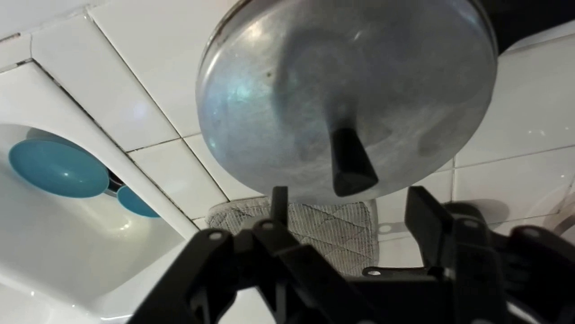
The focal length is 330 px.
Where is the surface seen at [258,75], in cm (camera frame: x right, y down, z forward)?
(-1.4, -4.1, 15.5)

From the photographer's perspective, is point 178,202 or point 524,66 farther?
point 178,202

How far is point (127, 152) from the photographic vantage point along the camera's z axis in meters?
0.291

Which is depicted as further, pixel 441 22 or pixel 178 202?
pixel 178 202

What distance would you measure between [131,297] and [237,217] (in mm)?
429

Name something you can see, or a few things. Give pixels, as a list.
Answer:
- knob (353, 164)

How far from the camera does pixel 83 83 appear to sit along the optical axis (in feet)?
0.786

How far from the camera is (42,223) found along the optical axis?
0.597 metres

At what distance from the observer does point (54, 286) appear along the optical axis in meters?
0.595

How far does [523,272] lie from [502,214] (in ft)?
0.954

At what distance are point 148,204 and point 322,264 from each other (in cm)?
29.7

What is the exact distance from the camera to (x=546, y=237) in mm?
112

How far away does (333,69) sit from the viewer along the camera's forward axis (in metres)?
0.150

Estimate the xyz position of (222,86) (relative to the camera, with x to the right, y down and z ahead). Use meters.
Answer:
(-0.033, -0.038, 0.162)

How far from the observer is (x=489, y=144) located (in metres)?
0.284

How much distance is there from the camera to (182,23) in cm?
20.7

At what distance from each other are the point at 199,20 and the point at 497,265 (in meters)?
0.200

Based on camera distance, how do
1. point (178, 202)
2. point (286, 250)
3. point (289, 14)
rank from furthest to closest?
1. point (178, 202)
2. point (289, 14)
3. point (286, 250)
